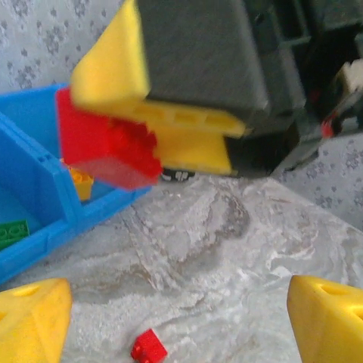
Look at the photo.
- end effector to the small red lego at 149,347 axial: 5 in
- Aim at the small red lego at 149,347 image vertical direction: Down
- sideways offset of the small red lego at 149,347 from fingertips: Left: 1 in
